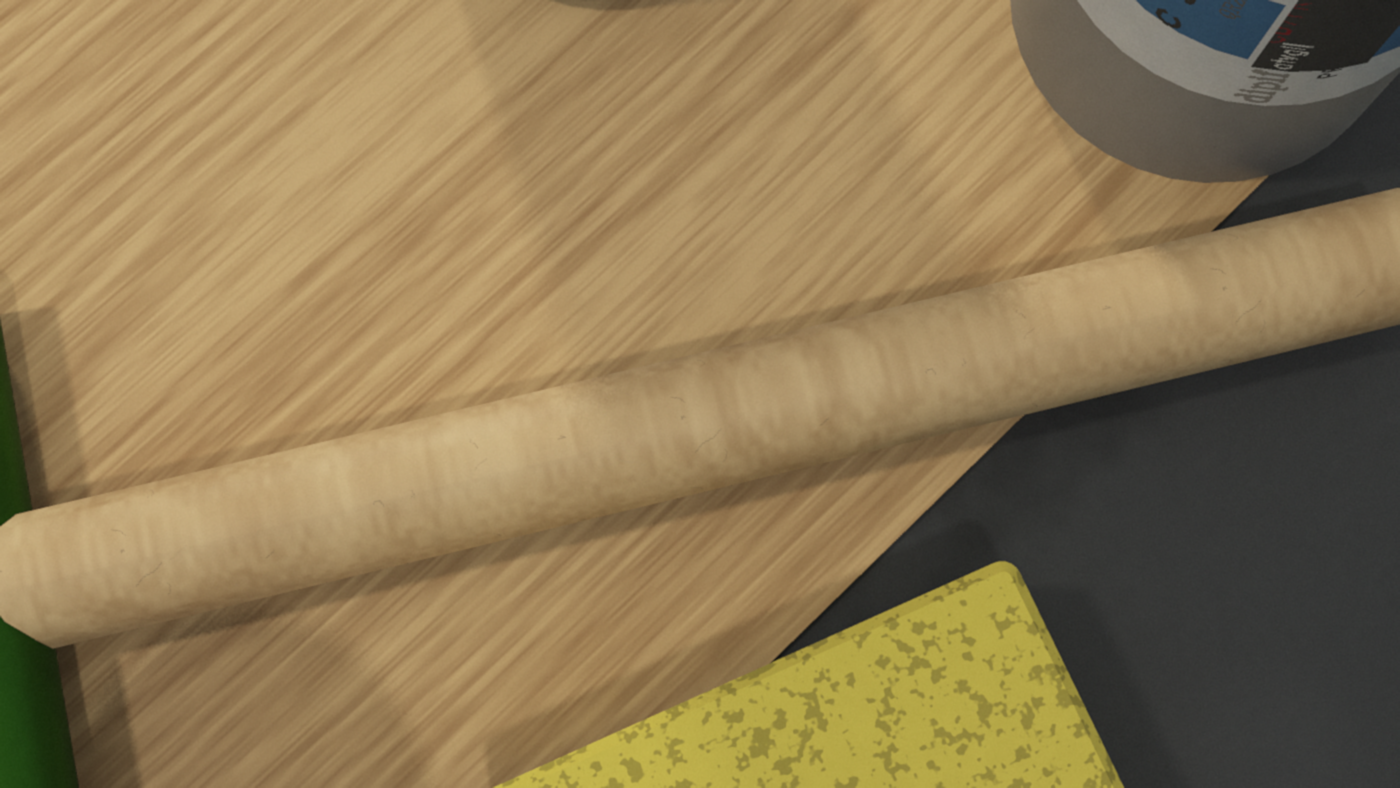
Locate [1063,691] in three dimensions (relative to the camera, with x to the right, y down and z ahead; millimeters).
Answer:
(60, 49, 317)

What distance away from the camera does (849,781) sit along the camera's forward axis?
0.31 meters

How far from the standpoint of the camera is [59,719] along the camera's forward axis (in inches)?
13.08

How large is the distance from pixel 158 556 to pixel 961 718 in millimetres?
139

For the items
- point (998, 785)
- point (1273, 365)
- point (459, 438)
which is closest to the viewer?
point (998, 785)

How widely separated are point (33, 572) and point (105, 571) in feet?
0.04

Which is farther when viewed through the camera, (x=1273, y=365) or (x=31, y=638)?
(x=1273, y=365)

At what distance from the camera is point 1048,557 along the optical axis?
0.36m

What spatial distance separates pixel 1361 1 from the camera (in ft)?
0.96

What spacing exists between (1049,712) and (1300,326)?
8.6cm

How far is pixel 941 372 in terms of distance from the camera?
337 mm

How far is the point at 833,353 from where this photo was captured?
1.108ft

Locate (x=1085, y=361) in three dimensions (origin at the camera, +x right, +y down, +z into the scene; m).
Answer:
(0.068, -0.006, 0.339)

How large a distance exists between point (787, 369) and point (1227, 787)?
0.362ft

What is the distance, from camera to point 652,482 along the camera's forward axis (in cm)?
33.7

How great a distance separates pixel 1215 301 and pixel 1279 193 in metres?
0.05

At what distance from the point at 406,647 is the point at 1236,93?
0.18m

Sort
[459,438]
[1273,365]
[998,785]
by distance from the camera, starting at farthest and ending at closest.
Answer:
[1273,365]
[459,438]
[998,785]

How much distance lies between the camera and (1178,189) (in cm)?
37.1

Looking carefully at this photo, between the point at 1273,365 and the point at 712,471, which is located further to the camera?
the point at 1273,365

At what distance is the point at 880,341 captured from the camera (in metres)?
0.34

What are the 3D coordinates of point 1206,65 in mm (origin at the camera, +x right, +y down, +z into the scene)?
(85, -55, 322)
